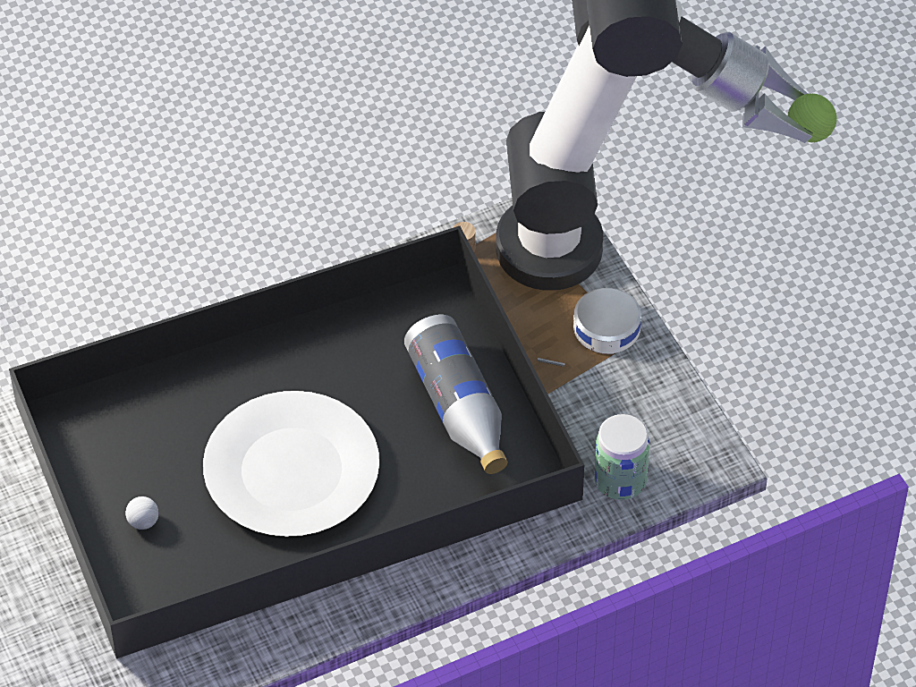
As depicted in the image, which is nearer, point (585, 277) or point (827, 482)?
point (585, 277)

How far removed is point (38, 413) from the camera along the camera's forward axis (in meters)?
3.929

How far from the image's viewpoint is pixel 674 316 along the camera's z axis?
5124 millimetres

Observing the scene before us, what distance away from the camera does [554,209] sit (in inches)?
154.68

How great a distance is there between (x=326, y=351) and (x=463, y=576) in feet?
1.234

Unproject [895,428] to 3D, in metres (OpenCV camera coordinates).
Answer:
(0.694, 0.135, 4.988)

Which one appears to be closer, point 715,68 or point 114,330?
point 715,68

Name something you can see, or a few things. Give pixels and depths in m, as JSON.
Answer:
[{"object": "plate", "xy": [291, 463], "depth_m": 3.878}, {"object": "bottle", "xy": [457, 388], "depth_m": 3.865}]

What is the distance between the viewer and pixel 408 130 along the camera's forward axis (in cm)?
536.5

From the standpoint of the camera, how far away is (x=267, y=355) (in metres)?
3.982

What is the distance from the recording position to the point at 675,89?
5416 millimetres

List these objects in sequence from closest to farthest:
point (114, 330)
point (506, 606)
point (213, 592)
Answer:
point (213, 592)
point (506, 606)
point (114, 330)

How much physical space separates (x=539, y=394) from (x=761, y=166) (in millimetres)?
1539

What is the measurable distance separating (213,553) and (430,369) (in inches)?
13.95

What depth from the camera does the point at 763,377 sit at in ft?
16.564

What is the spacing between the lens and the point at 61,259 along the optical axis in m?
5.199

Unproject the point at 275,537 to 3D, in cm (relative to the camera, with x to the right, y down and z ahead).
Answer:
(-22.2, 23.5, 381.8)

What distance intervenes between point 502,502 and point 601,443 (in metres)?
0.139
